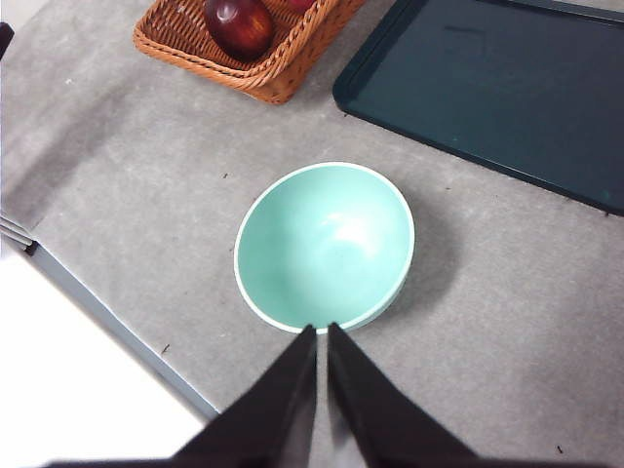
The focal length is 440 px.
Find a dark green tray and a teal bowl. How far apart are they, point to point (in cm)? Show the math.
Dark green tray: pixel (505, 85), depth ≈ 35.1 cm
Teal bowl: pixel (324, 251), depth ≈ 34.0 cm
Offset across the image ≈ 19.5 cm
Depth offset = 35.1 - 34.0 = 1.1 cm
Distance = √(offset across the image² + depth offset²) = √(19.5² + 1.1²) = 19.5 cm
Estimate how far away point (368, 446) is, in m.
0.069
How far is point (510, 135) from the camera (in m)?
0.331
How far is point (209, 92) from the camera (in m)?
0.463
